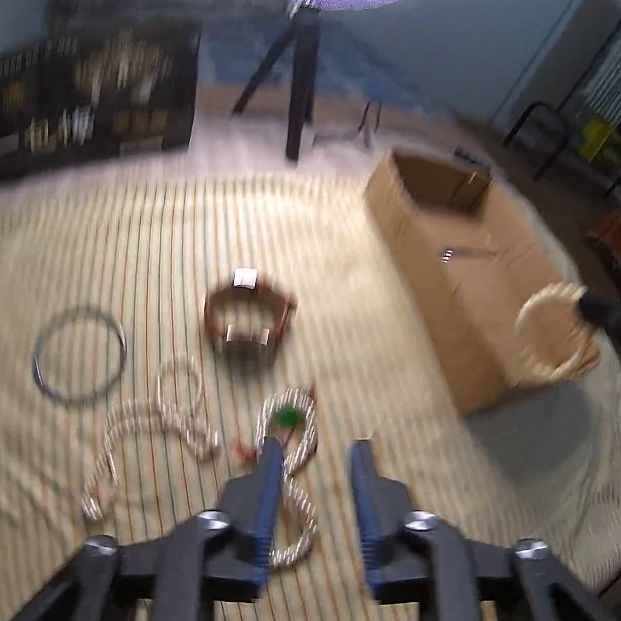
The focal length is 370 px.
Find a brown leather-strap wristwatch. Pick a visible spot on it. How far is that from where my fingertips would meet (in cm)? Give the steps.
Where the fingertips would meet: pixel (312, 452), depth ≈ 13.1 cm
Brown leather-strap wristwatch: pixel (260, 343), depth ≈ 23.9 cm
Forward = object depth - fingertip depth = 23.9 - 13.1 = 10.8 cm
Right of the fingertips ≈ -3.4 cm
Down from the fingertips ≈ -4.2 cm
Straight-line distance = √(forward² + right² + down²) = √(10.8² + (-3.4)² + (-4.2)²) = 12.1 cm
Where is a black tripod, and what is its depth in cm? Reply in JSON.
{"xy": [304, 67], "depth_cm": 31.5}
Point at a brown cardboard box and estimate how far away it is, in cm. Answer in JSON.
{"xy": [428, 206], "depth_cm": 39.5}
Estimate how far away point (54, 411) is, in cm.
19.3
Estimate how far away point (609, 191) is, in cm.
214.6
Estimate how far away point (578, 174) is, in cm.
198.8
